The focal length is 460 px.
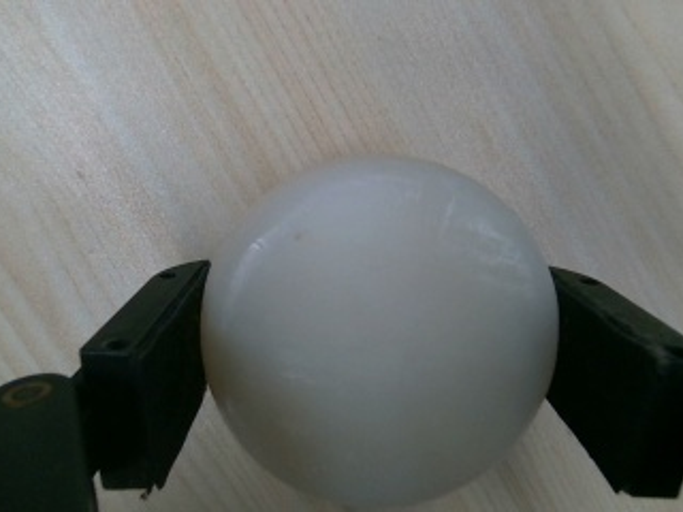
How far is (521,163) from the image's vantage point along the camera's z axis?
0.366ft

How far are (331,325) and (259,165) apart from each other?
0.05 m

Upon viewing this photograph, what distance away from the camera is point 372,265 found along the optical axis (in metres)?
0.07

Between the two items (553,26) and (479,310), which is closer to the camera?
(479,310)

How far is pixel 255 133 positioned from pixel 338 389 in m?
0.06

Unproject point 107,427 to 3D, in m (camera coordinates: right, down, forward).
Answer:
(-0.034, 0.025, 0.066)

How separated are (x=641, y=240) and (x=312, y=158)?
8.3cm

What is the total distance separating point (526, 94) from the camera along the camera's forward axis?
0.359ft

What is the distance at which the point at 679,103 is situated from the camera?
11.3 cm

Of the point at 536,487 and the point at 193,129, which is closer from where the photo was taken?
the point at 193,129

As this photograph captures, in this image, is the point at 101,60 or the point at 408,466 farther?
the point at 101,60

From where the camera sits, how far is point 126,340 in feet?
0.22

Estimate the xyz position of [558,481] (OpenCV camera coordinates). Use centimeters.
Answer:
(5.8, 6.0, 12.5)

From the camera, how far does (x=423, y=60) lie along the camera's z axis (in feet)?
0.35

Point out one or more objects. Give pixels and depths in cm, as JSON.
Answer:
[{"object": "white ball", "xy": [378, 329], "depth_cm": 7.3}]

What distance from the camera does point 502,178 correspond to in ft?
0.37

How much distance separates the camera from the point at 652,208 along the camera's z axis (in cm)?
11.6

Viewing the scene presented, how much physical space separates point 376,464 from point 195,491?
6.6 centimetres
